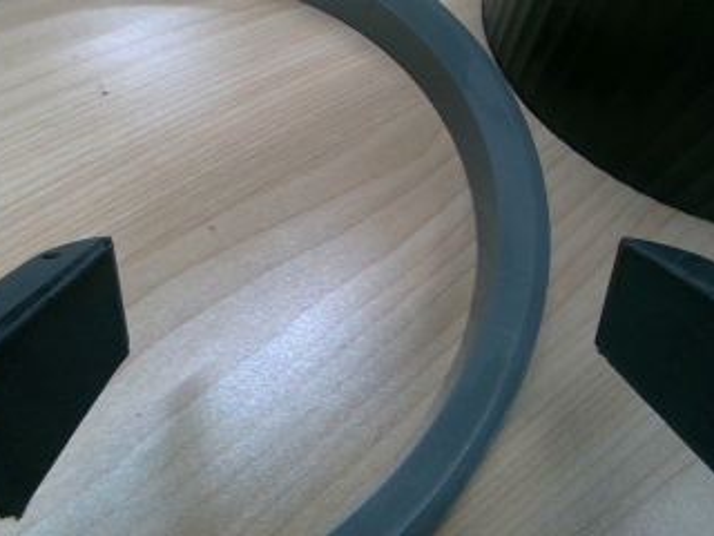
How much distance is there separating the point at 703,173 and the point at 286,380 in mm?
141

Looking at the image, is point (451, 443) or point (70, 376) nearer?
point (70, 376)

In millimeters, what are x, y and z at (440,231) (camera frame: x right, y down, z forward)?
(26, -12, 155)

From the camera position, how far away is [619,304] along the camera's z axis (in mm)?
89

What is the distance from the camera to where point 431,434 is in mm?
111

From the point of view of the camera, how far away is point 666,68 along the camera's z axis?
139mm

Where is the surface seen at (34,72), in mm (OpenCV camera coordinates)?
(-117, -71, 169)

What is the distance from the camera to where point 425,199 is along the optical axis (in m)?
0.160

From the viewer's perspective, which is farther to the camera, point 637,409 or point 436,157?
point 436,157

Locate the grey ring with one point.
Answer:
[503, 278]

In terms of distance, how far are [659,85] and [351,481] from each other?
0.140m

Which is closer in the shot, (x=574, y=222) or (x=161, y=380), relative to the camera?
(x=161, y=380)

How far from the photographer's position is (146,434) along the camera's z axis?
0.118 metres

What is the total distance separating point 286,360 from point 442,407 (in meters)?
0.043

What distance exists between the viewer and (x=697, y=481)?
128 millimetres

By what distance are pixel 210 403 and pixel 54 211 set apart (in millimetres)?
79

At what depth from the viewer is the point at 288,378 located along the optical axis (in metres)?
0.129

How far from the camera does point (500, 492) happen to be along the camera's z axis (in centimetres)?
12.1
